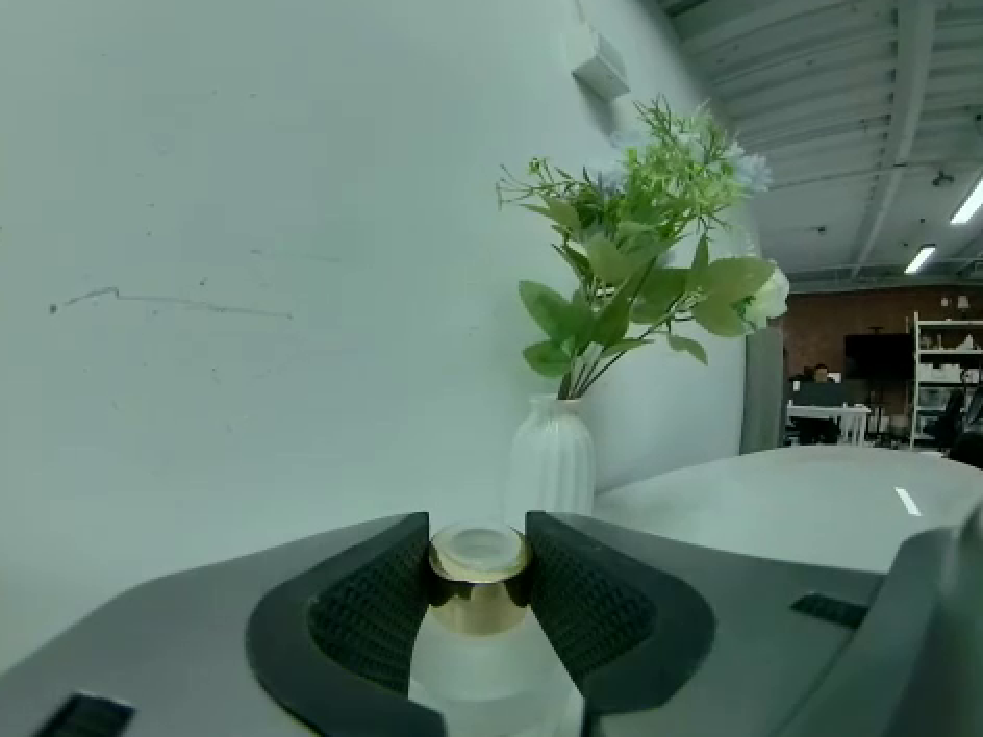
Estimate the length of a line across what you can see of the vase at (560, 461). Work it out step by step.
Real size ~ 5.9 cm
Endpoints: (509, 461), (594, 461)
Size in the image = 594 - 509 = 85 px
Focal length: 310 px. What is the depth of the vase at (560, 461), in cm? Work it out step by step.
Depth = focal length * real size / size in the image = 310 * 5.9 / 85 = 21.5 cm
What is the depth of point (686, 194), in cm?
15.3
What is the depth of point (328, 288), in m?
0.19
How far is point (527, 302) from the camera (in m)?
0.19
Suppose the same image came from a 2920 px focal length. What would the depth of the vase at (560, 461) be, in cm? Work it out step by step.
Depth = focal length * real size / size in the image = 2920 * 5.9 / 85 = 202.7 cm
